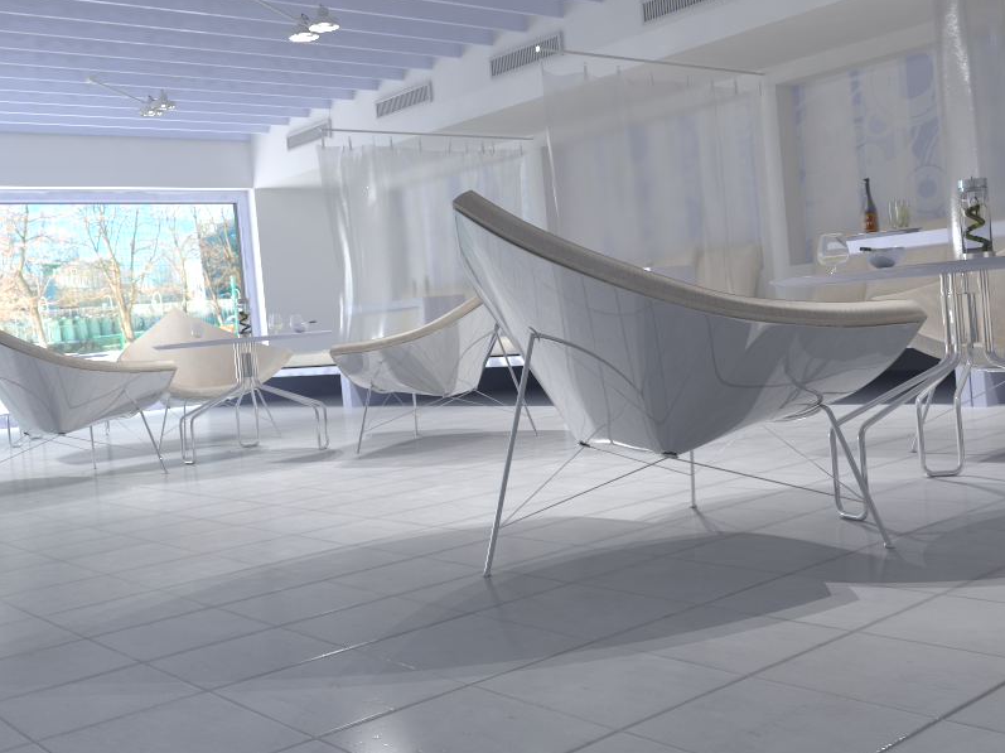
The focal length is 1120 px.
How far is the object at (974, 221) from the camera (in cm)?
252.3
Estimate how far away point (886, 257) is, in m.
2.355
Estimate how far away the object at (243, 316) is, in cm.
520.7
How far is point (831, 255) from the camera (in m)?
2.489
